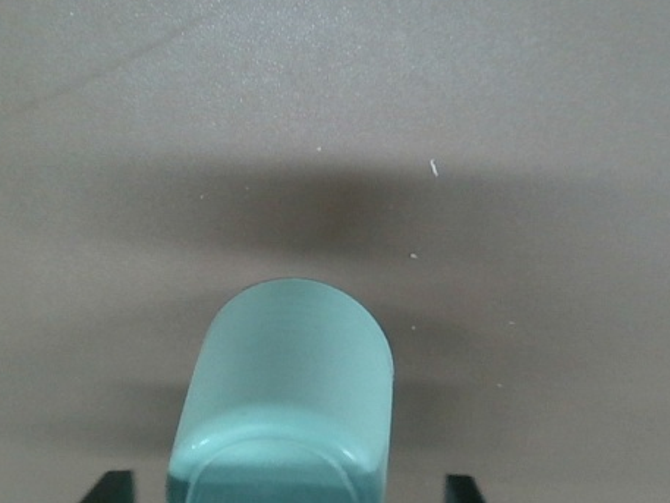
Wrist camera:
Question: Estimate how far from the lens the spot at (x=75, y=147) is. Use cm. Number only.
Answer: 19.8

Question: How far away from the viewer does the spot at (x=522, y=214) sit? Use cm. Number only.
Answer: 20.2

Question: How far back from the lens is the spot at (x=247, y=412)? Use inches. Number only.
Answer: 5.5

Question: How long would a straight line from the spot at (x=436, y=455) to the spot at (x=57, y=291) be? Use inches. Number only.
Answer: 6.3

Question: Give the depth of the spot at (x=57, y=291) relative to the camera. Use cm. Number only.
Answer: 21.0

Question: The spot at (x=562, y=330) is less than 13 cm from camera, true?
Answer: no

